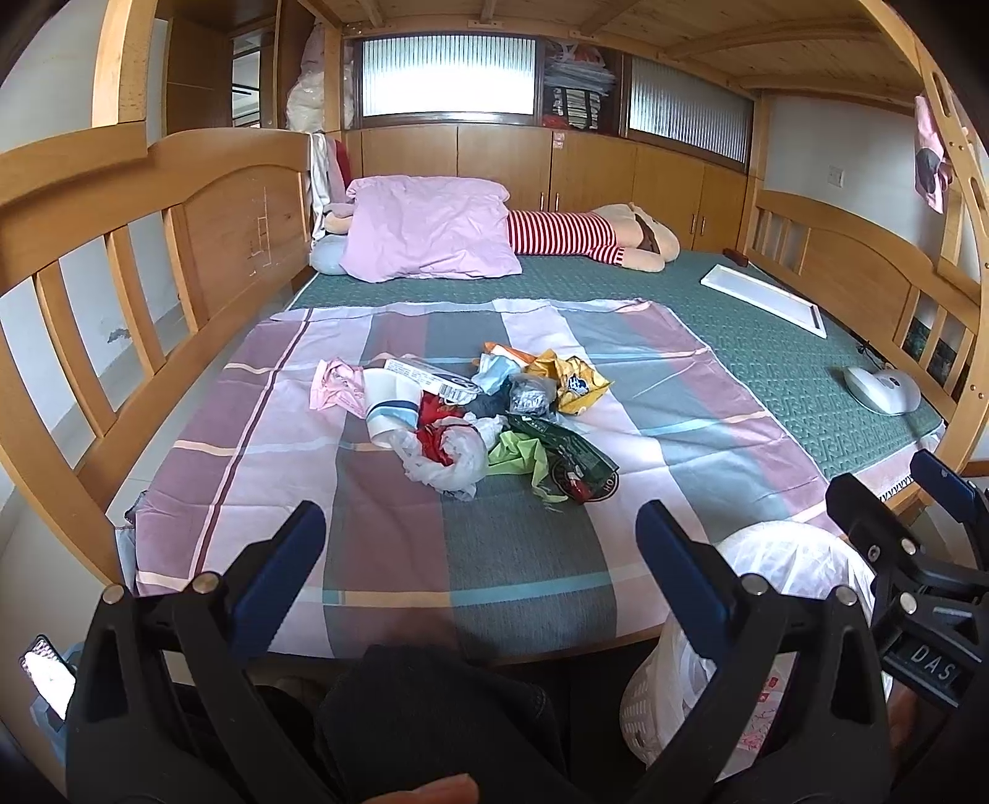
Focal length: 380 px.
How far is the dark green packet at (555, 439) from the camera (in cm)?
42.0
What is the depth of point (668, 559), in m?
0.086
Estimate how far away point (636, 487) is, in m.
0.409
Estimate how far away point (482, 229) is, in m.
1.009
